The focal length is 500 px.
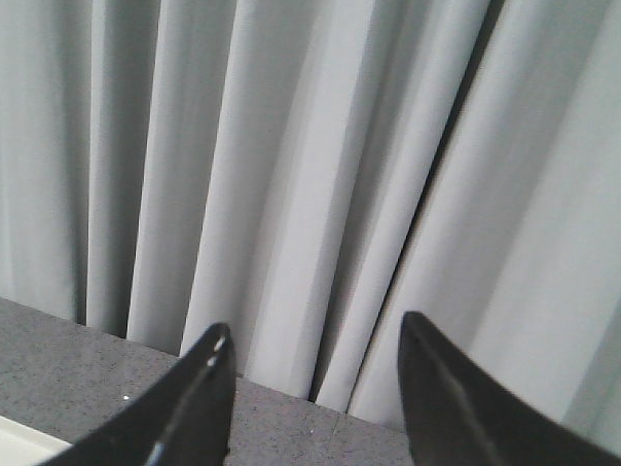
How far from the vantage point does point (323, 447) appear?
1.968ft

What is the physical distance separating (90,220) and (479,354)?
1.743 feet

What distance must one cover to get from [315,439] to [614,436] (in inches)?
14.50

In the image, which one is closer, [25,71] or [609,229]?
[609,229]

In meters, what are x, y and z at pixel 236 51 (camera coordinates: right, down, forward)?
(-0.081, -0.198, 0.551)

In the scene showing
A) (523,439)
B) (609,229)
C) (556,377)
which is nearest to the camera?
(523,439)

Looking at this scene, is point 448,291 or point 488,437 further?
point 448,291

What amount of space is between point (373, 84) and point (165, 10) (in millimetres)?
248

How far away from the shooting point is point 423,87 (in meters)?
0.54

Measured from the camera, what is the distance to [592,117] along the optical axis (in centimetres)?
53.8

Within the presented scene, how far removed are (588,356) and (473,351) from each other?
0.13 m

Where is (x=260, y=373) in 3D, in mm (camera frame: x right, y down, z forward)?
(-68, 191, 698)

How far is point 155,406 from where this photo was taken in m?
0.08

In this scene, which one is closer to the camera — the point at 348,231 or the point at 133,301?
the point at 348,231

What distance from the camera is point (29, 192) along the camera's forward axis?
0.68 metres

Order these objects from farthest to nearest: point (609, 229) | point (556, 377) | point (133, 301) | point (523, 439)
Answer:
point (133, 301), point (556, 377), point (609, 229), point (523, 439)

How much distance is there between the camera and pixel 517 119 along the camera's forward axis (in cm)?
54.5

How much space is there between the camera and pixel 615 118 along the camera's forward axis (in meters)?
0.52

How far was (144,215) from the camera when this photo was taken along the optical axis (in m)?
0.66

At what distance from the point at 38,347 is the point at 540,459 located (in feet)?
2.37

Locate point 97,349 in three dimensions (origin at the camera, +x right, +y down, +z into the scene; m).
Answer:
(-0.284, 0.154, 0.684)

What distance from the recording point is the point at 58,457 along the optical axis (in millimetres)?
67

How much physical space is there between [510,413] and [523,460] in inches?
0.50
